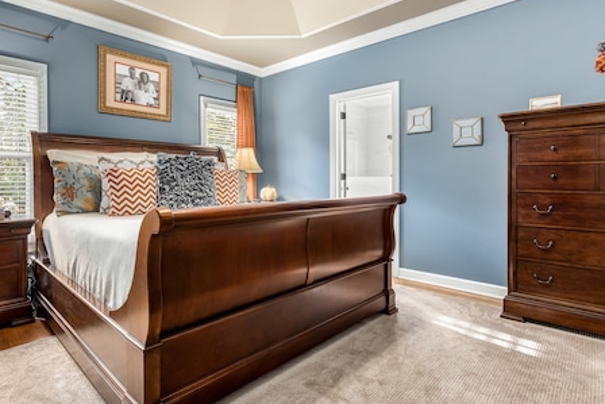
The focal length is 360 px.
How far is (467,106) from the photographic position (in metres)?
3.57

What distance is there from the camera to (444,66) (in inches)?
145

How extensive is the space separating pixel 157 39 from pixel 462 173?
349 centimetres

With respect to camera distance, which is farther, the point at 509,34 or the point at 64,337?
the point at 509,34

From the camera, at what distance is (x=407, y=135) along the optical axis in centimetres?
395

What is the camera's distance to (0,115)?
9.04 ft

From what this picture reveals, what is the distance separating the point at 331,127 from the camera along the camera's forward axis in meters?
4.54

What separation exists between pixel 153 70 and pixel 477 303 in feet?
12.9

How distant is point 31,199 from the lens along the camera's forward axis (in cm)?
293

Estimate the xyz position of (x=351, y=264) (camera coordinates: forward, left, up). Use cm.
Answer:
(254, -32, -42)

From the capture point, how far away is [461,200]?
3642 mm

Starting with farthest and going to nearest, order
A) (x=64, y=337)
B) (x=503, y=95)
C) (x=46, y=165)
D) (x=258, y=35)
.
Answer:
(x=258, y=35) → (x=503, y=95) → (x=46, y=165) → (x=64, y=337)

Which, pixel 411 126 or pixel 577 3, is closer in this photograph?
pixel 577 3

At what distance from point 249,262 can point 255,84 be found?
401cm

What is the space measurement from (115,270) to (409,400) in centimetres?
149

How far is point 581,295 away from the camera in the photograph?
269cm

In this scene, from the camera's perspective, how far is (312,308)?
86.7 inches

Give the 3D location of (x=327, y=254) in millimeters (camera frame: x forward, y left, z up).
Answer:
(2299, -139, -322)

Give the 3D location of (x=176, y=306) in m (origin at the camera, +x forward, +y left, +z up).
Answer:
(1.44, 0.52, -0.42)

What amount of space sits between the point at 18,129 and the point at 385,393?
3.43 meters

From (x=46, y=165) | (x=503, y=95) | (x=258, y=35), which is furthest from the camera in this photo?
(x=258, y=35)

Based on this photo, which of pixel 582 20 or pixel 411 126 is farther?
pixel 411 126

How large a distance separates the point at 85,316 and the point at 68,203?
1.27 m
